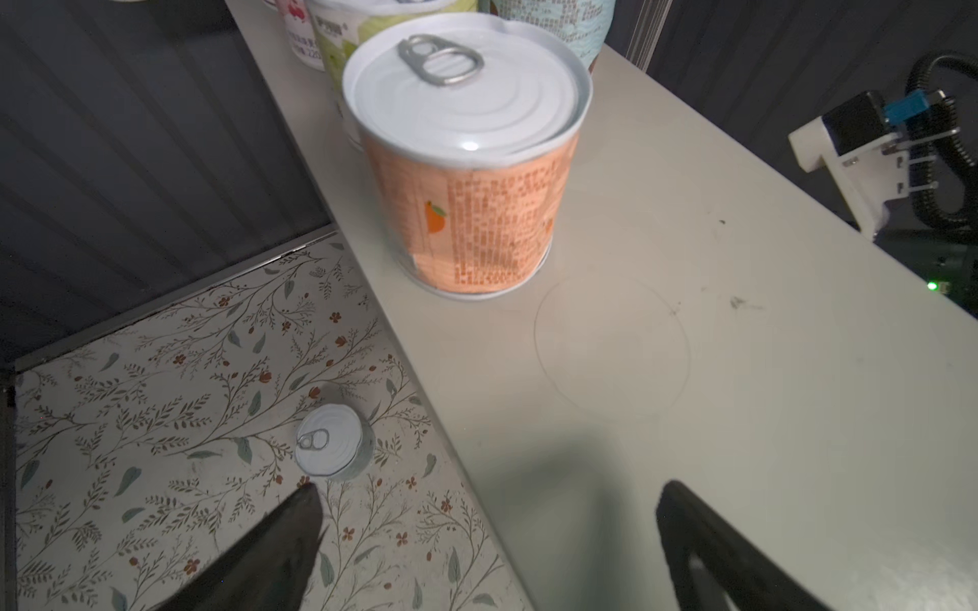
Is the white-lidded can at 334,436 to your left, gripper-wise? yes
Moving forward 400mm along where it's aimed, does the hand stay short of the white-lidded can at 334,436? no
